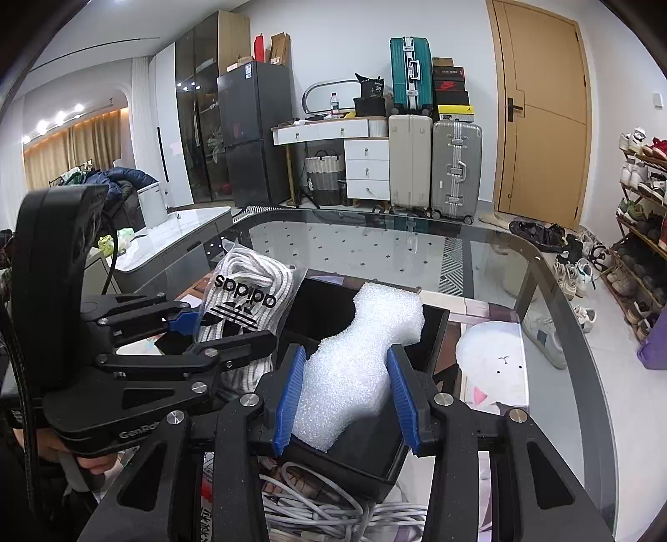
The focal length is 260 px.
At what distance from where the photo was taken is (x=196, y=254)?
47.8cm

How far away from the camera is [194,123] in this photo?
2.03m

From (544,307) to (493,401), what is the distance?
8.09 inches

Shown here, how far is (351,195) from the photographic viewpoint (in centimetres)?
197.1

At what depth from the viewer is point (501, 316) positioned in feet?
0.85

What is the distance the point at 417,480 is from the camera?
0.13 m

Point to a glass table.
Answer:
[375,246]

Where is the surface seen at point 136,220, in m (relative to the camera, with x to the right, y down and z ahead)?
(-1.422, -0.462, 1.256)

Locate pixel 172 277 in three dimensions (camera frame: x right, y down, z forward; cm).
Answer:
(-32.3, -2.0, 39.7)

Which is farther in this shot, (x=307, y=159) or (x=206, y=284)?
(x=307, y=159)

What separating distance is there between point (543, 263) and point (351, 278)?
0.36 metres

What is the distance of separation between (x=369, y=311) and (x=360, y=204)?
6.593ft

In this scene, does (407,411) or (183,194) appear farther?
(183,194)

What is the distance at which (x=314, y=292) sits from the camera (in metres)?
0.20

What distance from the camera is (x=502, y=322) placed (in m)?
0.25

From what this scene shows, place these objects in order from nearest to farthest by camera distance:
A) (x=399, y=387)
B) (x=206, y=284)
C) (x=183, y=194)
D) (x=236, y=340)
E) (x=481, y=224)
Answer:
(x=399, y=387)
(x=236, y=340)
(x=206, y=284)
(x=481, y=224)
(x=183, y=194)

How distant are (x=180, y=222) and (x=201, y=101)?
2.02m

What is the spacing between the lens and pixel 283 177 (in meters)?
2.22
